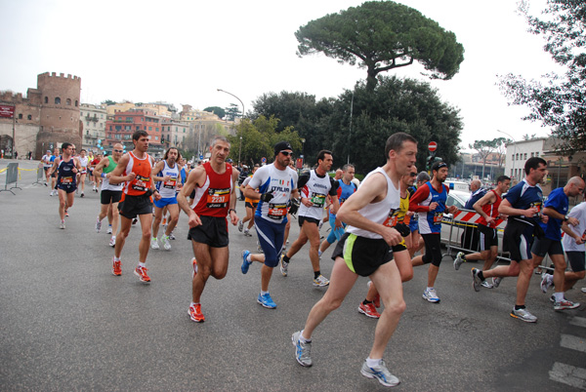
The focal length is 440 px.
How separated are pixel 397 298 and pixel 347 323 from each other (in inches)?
64.0

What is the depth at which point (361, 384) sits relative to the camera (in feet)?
11.2

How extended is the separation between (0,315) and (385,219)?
12.9ft

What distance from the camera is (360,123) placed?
36812 millimetres

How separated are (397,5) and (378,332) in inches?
1572

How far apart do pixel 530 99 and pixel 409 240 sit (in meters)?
8.07

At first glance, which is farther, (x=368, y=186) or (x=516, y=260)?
(x=516, y=260)

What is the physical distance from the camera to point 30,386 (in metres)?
3.09

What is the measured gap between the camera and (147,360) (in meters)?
3.62

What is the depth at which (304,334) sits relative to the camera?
3.72m

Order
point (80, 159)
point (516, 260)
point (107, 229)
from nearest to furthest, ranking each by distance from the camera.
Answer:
point (516, 260), point (107, 229), point (80, 159)

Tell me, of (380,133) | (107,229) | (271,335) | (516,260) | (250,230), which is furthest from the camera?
(380,133)

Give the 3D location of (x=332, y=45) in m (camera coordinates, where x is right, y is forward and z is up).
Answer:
(3.49, 38.75, 13.31)

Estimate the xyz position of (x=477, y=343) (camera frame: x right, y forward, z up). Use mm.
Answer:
(1884, 4496, -1515)

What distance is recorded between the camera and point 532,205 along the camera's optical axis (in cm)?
552

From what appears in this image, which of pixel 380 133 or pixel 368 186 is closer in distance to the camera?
pixel 368 186

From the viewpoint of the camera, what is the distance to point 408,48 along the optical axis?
35906 millimetres

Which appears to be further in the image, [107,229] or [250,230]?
[250,230]

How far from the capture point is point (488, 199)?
6.67 m

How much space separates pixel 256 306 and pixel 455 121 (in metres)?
36.4

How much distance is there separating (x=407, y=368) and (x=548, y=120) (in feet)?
36.2

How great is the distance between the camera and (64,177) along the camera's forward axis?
10641 mm

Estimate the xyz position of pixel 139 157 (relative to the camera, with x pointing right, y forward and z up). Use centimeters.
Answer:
(-224, 641, 56)
